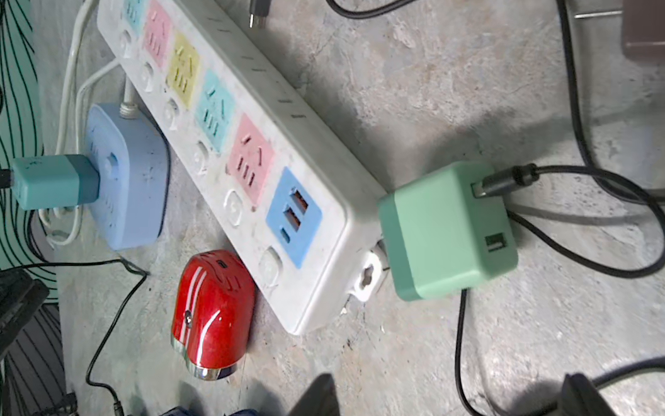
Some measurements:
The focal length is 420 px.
Query: Estimate how far from the lens the surface at (306,401) is. Answer in inches.
Result: Roughly 3.7 inches
Query: I want to know how far the surface at (31,162) is from the camera. Answer in inches.
Result: Roughly 15.7 inches
Query: Calculate the distance from the surface at (252,242) to the surface at (545,394). Answer in inches.
Result: Roughly 6.1 inches
Query: Depth reading at the surface at (252,242)? Answer in inches.
Result: Roughly 9.4 inches
Query: What's the camera's distance to the surface at (313,320)? Answer in inches.
Result: Roughly 8.6 inches
Query: Could you estimate how far the surface at (306,93) is from the camera? Answer in inches.
Result: Roughly 9.4 inches
Query: Check whether the distance from the camera to the surface at (545,394) exceeds 9 inches.
Result: No
